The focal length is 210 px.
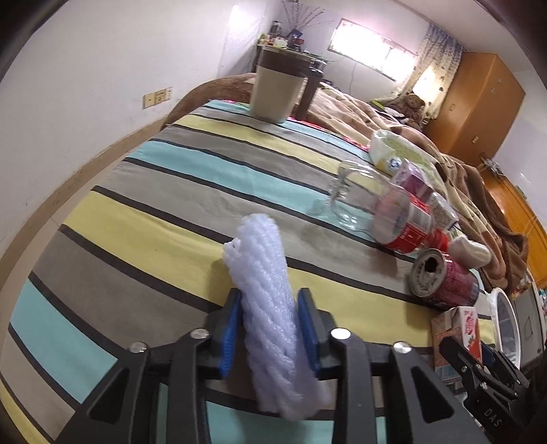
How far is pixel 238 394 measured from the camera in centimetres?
9.2

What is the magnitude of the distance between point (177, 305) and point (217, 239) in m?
0.06

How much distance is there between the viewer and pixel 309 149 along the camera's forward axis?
0.29 m

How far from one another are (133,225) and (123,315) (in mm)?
70

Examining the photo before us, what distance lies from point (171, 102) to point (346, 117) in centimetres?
111.2

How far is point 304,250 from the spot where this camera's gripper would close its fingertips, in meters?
0.05

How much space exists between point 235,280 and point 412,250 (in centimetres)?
16.7

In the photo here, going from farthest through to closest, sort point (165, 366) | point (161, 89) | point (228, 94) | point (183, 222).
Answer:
point (161, 89) → point (228, 94) → point (183, 222) → point (165, 366)

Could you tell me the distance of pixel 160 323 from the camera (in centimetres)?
10.4

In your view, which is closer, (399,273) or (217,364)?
(217,364)

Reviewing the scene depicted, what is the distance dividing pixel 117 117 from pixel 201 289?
1184 millimetres

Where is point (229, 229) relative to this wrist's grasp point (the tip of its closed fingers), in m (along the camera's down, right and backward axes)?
(-0.043, -0.032, -0.030)

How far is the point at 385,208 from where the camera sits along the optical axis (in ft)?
0.53

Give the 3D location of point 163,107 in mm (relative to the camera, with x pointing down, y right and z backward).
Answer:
(-846, -688, -1015)

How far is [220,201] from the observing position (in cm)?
17.5

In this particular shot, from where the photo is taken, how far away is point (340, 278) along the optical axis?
6.30 inches

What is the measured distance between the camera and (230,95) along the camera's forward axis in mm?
455

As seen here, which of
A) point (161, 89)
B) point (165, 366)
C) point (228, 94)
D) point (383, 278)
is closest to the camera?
point (165, 366)

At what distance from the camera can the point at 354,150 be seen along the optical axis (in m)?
0.34

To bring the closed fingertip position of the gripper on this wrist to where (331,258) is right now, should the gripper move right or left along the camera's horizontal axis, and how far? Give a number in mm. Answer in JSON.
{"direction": "right", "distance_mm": 50}

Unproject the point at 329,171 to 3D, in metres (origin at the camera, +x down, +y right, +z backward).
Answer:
(-0.090, 0.076, -0.261)

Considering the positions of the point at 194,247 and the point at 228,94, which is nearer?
the point at 194,247

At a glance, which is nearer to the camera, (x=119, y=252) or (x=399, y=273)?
(x=119, y=252)

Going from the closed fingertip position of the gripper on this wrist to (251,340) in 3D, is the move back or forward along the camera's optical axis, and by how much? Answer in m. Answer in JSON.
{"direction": "back", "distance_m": 0.033}

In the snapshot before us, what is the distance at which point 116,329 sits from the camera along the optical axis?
9.1 cm

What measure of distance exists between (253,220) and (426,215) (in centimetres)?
15.9

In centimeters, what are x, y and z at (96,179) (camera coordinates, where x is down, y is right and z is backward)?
(-31.4, -91.2, -77.7)
